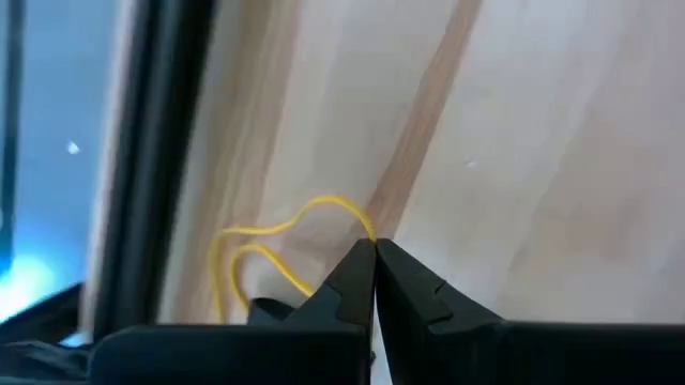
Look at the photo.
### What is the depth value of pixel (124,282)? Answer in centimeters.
15.7 cm.

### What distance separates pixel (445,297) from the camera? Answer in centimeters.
6.7 cm.

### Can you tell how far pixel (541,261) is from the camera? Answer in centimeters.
12.7 cm.

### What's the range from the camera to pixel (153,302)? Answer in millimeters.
170 mm.

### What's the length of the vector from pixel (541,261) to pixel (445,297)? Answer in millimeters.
80 mm.

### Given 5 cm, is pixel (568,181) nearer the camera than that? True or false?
False.

